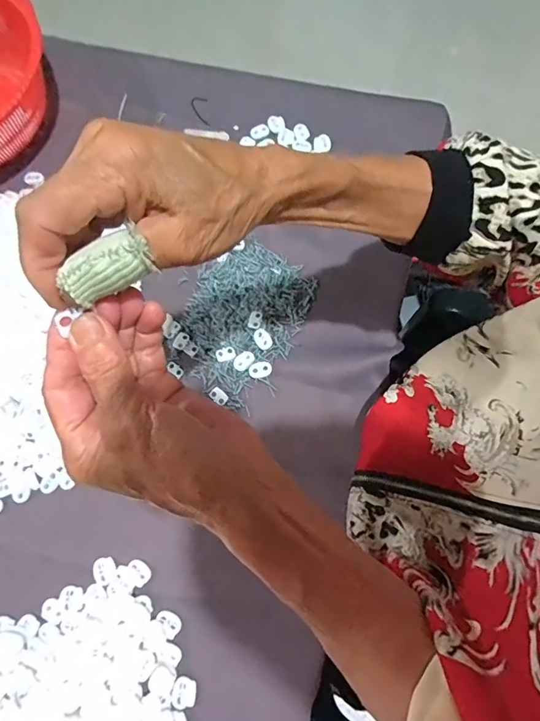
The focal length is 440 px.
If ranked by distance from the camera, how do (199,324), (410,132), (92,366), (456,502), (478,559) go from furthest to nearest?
1. (410,132)
2. (199,324)
3. (456,502)
4. (478,559)
5. (92,366)

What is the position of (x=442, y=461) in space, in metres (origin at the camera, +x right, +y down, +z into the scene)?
(0.133, 0.078, 0.339)

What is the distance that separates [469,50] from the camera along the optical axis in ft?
4.457

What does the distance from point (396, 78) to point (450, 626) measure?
1.790m

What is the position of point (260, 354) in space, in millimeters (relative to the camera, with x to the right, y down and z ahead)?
(-9, -6, 441)

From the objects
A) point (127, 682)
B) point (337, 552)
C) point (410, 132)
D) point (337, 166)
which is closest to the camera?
point (337, 166)

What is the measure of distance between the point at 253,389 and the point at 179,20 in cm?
165.5

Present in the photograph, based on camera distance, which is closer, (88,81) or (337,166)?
(337,166)

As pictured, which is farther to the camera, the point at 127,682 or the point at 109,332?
the point at 127,682

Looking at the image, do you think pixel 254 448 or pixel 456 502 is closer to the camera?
pixel 254 448

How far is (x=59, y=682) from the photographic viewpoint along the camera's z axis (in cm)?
35.6

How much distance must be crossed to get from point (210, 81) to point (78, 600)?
0.580 m

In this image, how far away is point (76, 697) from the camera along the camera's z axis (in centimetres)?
35.1

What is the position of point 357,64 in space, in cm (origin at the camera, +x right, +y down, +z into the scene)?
(31.3, -105.9, 158.5)

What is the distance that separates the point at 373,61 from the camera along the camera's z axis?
155.3cm

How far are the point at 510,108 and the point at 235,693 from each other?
5.846 ft

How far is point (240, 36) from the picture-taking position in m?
1.573

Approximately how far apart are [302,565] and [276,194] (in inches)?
7.22

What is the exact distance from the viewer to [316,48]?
156.9 cm

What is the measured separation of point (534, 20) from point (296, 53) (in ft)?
2.495

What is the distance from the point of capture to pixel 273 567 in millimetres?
218

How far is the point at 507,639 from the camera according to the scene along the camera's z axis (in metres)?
0.243

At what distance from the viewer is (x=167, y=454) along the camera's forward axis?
0.188 m
